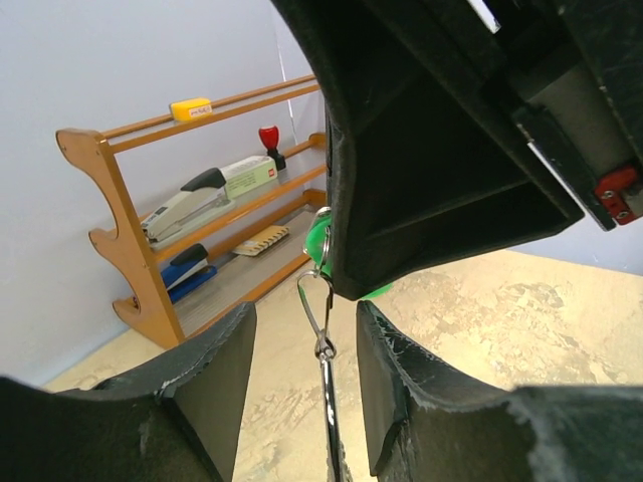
> Measure the straight-line distance from pixel (536, 447) to pixel (347, 358). I need it in cm. Just the number.
47.4
> checking depth order, pixel (428, 112) or pixel (536, 447) nearer the camera?
pixel (536, 447)
> Give an estimate of the distance between pixel (607, 174) and pixel (373, 84). I need it in cm. Just the number.
4.9
> distance from camera to pixel (607, 174)? I need it in cm. Just the number.
7.5
> Between pixel (19, 105) and pixel (34, 16), what's the distance? I need it in cm. Just the number.
11.2
> Ranking pixel (373, 84) and pixel (347, 358) by distance from the camera, which comes out farther?
pixel (347, 358)
